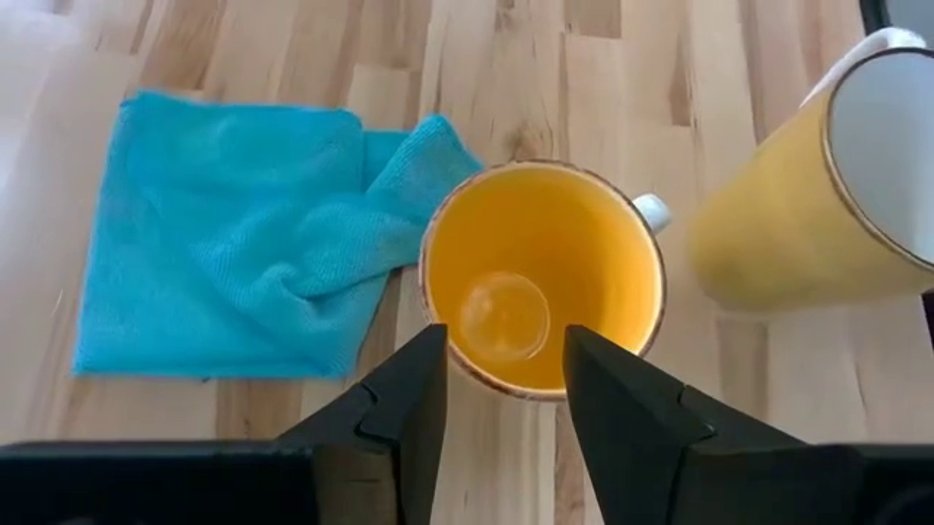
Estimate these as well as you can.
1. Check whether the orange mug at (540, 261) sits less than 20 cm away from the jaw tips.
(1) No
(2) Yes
(2)
